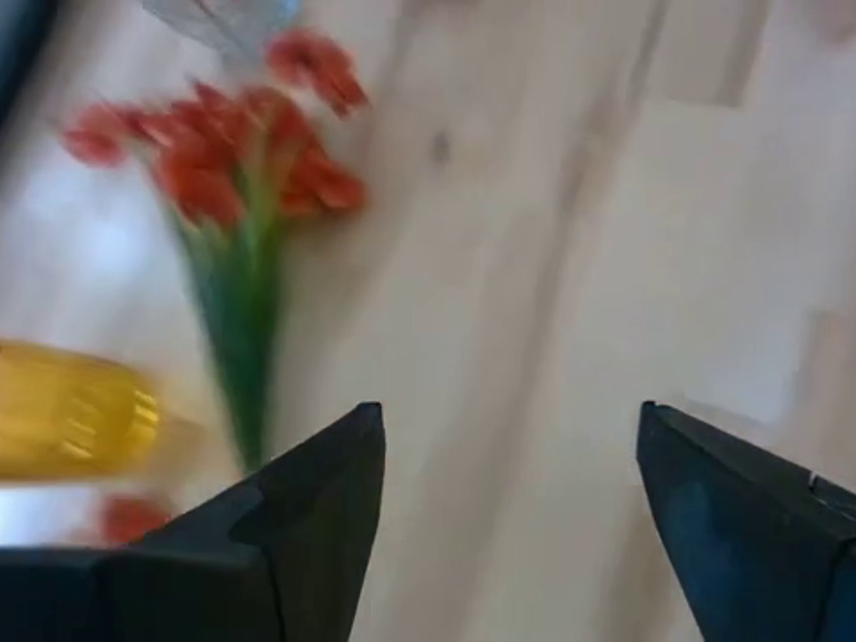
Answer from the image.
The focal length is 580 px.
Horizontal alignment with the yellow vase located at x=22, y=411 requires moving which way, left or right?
Confirmed: left.
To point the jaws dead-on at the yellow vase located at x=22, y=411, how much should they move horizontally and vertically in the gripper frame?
Move 0.188 m left and 0.056 m down.
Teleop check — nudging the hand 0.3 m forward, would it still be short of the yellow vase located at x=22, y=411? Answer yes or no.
no
